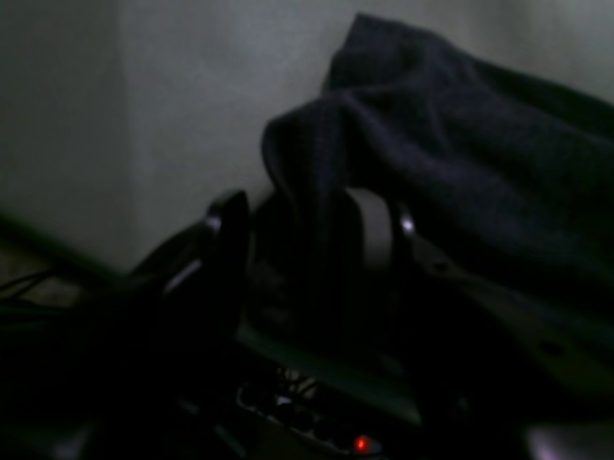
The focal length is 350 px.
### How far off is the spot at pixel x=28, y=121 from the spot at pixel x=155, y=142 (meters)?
~0.074 m

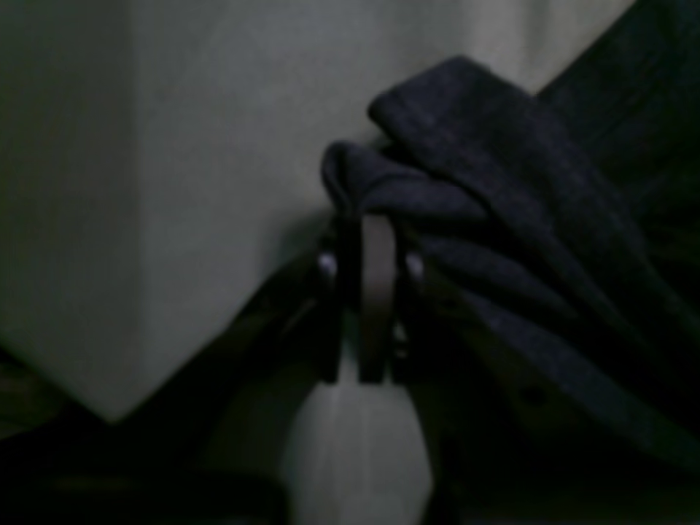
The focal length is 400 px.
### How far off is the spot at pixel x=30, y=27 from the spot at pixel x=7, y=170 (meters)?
~0.066 m

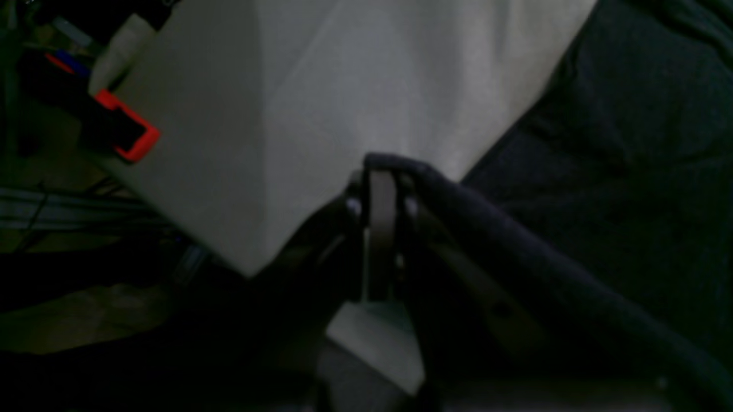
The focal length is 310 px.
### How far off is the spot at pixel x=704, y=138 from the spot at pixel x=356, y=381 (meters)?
~0.271 m

